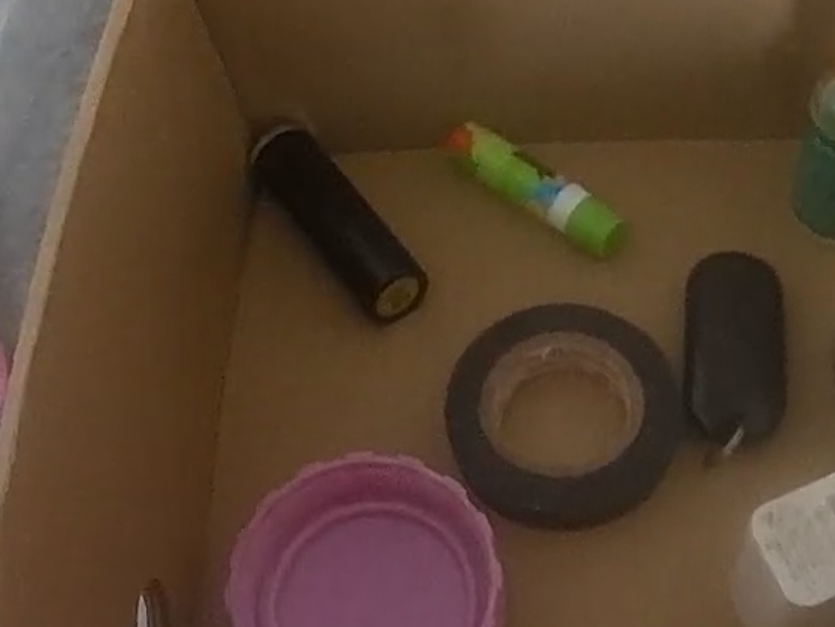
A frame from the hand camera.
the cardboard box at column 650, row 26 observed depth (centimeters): 34
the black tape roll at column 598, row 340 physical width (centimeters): 7
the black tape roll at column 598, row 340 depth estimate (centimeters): 33
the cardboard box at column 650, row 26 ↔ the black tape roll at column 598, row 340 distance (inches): 4
